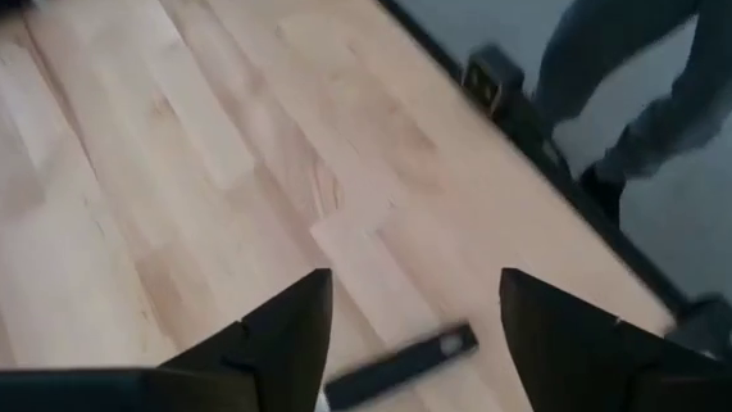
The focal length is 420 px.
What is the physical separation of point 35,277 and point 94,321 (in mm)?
72

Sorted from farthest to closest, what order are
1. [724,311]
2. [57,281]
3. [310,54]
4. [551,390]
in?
[310,54]
[57,281]
[724,311]
[551,390]

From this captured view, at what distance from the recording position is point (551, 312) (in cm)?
7.6

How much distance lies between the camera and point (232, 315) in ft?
1.102

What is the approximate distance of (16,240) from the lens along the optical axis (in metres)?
0.377

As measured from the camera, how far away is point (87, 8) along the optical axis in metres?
0.485

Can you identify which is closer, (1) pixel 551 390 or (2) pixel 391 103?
(1) pixel 551 390

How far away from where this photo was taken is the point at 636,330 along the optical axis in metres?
0.066

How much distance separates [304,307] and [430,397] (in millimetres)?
258

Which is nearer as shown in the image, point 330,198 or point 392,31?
point 330,198

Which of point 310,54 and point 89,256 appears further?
point 310,54

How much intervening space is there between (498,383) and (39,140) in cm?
47.8

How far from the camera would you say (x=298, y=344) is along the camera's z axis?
76 millimetres

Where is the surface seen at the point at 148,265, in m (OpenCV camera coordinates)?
(-0.186, 0.051, 0.358)

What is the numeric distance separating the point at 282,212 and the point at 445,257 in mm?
146

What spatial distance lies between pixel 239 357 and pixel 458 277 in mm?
289

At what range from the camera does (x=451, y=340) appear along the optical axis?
11.79 inches

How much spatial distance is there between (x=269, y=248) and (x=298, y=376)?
0.288 m

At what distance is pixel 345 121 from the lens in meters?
0.400

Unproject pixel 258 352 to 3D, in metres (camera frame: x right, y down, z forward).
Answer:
(-0.017, 0.023, 0.064)

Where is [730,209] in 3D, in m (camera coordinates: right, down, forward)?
(0.603, 0.006, 0.659)

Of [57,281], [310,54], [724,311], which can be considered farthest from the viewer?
[310,54]

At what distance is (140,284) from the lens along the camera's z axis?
0.352m
